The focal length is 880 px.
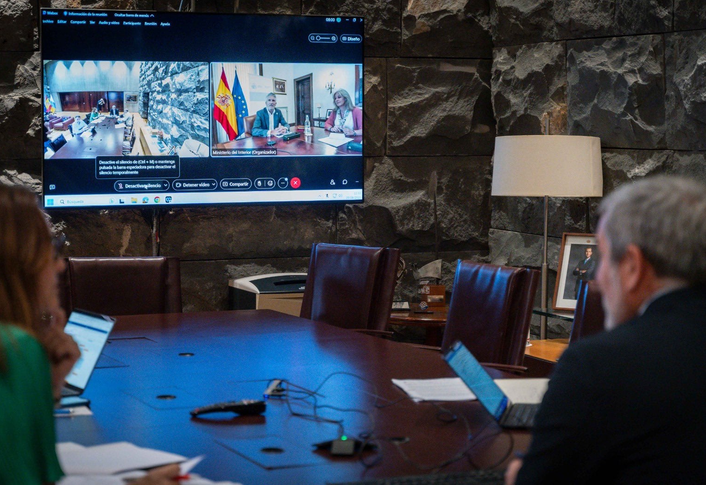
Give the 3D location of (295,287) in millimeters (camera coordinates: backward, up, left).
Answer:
(-4736, -241, 311)

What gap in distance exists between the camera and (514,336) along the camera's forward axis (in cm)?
319

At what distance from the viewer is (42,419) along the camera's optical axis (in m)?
1.29

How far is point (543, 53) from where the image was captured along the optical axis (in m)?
4.84

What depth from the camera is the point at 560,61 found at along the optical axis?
4733 mm

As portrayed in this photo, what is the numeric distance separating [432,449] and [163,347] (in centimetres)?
141

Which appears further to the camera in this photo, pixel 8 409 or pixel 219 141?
pixel 219 141

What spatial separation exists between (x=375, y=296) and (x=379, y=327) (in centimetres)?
14

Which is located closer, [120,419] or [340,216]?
[120,419]

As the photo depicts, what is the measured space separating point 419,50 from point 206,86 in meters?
1.30

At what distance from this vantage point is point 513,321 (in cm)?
320

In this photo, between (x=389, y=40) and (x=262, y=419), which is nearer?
(x=262, y=419)

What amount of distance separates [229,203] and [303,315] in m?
1.04

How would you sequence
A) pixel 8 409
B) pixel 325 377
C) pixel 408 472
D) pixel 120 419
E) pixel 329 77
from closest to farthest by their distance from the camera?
1. pixel 8 409
2. pixel 408 472
3. pixel 120 419
4. pixel 325 377
5. pixel 329 77

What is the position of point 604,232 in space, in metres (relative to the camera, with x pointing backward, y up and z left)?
(-1.47, 0.02, -0.42)

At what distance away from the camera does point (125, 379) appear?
2.47 meters

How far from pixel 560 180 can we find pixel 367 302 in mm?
1151

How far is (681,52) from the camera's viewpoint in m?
3.87

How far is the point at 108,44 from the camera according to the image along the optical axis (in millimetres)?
4579

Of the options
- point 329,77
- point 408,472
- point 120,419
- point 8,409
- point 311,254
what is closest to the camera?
point 8,409

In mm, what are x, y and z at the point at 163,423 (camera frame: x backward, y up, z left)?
(-2008, -413, 432)

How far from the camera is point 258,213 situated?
5.05 m

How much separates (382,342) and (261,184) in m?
2.04
